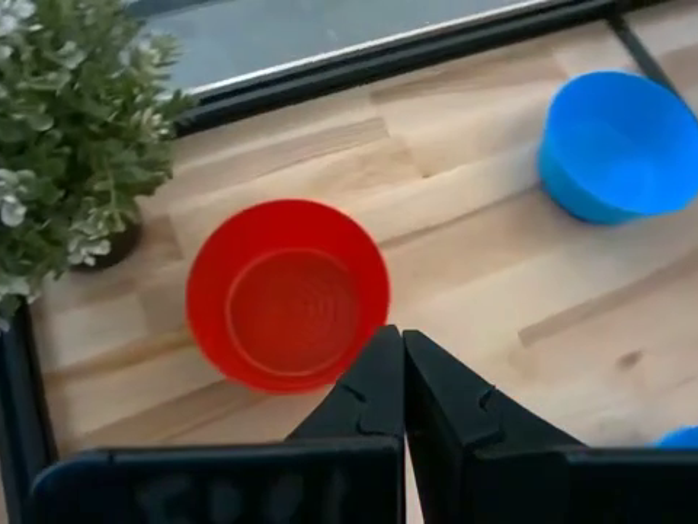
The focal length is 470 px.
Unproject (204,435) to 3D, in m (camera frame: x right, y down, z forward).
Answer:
(-0.089, 0.107, 0.290)

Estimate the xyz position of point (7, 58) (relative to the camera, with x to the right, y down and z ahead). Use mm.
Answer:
(-112, -67, 158)

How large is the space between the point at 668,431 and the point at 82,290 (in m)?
0.401

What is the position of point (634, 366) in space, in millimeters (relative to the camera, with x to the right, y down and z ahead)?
(197, 72, 316)

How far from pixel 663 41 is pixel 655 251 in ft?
0.700

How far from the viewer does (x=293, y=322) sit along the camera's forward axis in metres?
0.314

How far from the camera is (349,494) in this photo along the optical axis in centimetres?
3.6

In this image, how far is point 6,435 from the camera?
27.0cm

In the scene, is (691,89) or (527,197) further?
(691,89)

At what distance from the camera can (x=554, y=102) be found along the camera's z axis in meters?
0.333

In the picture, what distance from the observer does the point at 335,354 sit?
0.306 metres

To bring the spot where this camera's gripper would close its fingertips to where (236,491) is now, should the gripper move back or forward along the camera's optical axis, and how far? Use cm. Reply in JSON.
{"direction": "back", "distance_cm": 7.3}

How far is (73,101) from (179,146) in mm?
184

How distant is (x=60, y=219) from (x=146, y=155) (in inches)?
1.75

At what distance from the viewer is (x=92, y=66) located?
0.187 meters

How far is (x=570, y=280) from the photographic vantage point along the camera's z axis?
1.103ft

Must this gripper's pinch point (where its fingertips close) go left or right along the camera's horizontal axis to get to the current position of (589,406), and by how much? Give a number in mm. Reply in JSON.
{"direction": "right", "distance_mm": 147}

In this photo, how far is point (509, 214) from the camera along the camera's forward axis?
35.2 centimetres

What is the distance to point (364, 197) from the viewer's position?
0.351 m

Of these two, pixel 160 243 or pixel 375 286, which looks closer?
pixel 375 286

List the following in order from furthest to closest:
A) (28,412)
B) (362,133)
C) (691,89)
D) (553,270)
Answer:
(691,89), (362,133), (553,270), (28,412)

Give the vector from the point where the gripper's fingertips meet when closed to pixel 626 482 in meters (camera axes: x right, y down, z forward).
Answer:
(0.008, -0.003, -0.074)

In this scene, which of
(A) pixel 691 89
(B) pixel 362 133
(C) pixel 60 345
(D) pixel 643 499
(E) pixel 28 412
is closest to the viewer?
(D) pixel 643 499

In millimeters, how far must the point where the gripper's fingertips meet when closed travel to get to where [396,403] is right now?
40

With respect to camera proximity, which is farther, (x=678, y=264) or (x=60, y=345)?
(x=678, y=264)

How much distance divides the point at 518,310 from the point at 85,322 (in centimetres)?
29.2

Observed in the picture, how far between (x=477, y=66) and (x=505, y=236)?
0.157 meters
